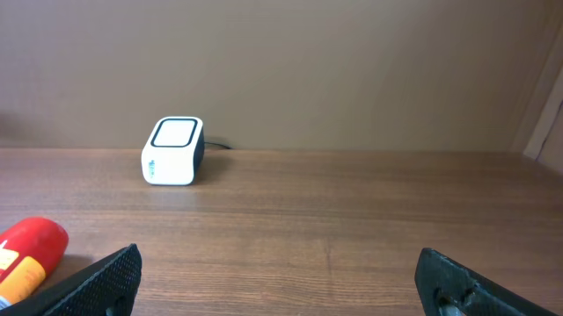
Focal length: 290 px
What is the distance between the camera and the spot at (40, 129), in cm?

Approximately 62.4cm

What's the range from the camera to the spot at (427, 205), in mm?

Approximately 449mm

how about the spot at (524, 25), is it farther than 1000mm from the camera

No

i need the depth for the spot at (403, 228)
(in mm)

Approximately 398mm

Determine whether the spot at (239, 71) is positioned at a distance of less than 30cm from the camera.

No

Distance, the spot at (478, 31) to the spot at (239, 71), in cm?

Approximately 46.6cm

